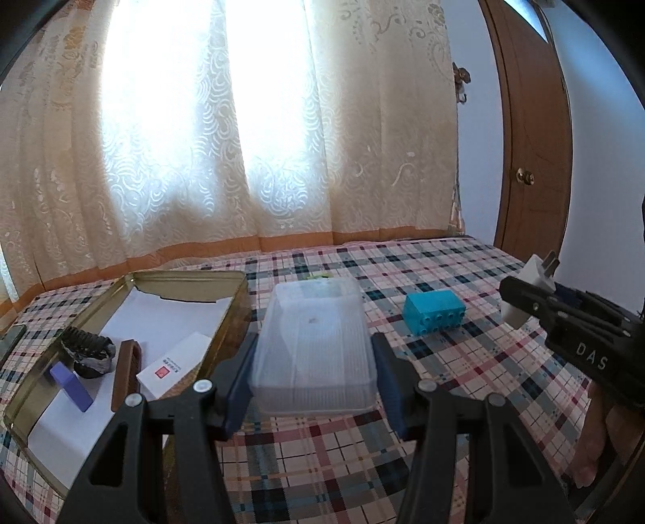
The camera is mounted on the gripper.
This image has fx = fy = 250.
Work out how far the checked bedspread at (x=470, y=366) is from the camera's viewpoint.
0.196 metres
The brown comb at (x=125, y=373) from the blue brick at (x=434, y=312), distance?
0.303 metres
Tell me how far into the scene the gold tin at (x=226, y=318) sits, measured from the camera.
0.202 metres
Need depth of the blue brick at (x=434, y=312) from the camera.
0.234 metres
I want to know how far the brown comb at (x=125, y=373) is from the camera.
0.153 metres
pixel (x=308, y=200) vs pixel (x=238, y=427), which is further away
pixel (x=308, y=200)
